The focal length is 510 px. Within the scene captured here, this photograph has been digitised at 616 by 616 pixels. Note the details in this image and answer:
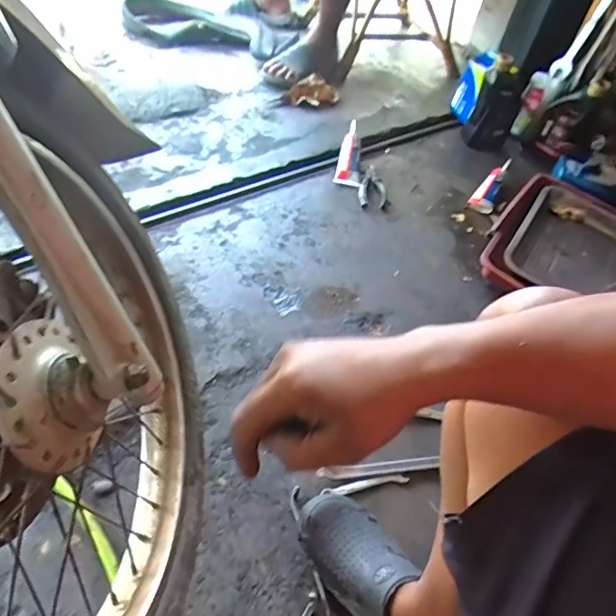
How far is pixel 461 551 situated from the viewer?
1.400 feet

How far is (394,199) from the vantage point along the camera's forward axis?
47.42 inches

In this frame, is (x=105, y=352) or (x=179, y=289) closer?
(x=105, y=352)

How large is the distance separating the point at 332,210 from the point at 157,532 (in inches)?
31.14

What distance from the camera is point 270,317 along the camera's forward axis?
3.056 ft

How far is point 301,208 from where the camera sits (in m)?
1.142

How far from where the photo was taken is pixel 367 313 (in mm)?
974

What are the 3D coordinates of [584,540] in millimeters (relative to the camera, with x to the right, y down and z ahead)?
(203, 170, 375)

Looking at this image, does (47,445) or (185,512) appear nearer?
(47,445)

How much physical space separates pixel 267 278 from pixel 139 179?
0.398 m

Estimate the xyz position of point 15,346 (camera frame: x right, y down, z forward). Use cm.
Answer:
(-21.1, 2.8, 37.0)

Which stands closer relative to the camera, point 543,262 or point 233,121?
point 543,262

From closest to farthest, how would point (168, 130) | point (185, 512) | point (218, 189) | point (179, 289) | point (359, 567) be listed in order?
1. point (185, 512)
2. point (359, 567)
3. point (179, 289)
4. point (218, 189)
5. point (168, 130)

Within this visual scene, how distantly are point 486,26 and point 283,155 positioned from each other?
844 mm

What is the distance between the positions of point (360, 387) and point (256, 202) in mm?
887

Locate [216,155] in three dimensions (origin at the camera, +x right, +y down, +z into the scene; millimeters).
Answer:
(-218, -365, 1227)

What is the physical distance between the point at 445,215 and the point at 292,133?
1.490 ft

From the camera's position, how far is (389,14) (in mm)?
1802

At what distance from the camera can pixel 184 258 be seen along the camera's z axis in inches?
39.14

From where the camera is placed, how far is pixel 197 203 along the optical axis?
1093mm

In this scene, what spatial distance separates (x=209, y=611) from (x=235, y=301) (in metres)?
0.492

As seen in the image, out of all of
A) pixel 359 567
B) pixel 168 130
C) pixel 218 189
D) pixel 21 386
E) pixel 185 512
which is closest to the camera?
pixel 21 386

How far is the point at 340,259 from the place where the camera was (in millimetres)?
1046
